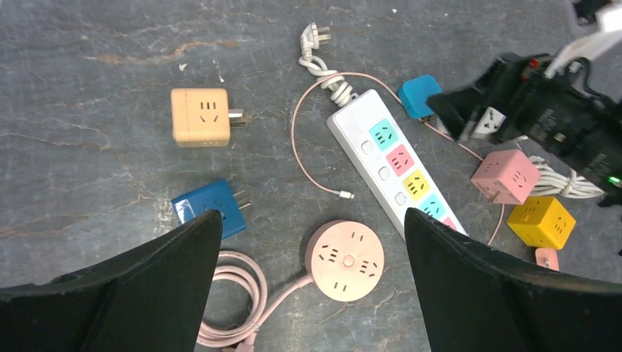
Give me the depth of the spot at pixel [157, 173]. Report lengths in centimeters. 36.6 cm
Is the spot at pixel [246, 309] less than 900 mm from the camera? Yes
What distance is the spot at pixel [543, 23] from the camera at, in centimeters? 58.6 cm
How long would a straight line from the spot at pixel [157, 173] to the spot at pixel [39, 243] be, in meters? 0.133 m
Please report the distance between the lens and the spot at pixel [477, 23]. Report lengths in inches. 21.1 in
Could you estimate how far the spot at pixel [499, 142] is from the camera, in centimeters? 34.1 cm
